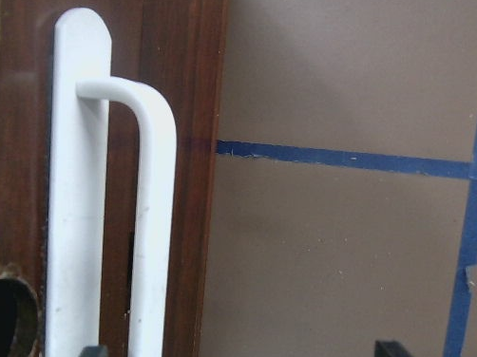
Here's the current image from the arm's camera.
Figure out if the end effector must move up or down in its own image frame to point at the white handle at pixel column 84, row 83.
up
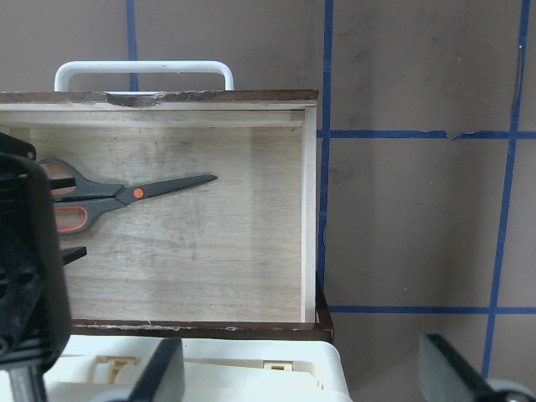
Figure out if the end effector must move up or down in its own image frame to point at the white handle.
up
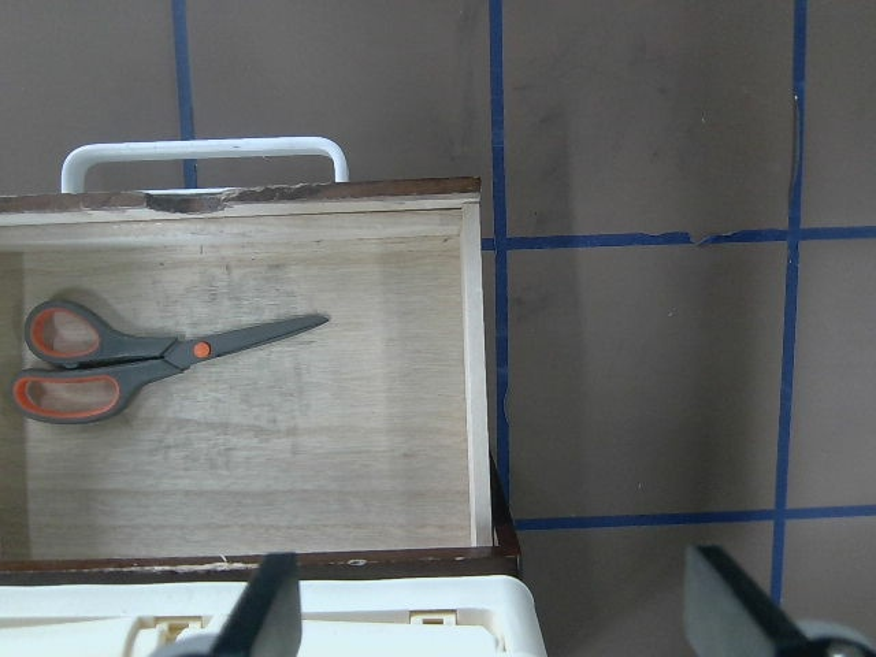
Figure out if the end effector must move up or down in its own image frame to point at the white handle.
up
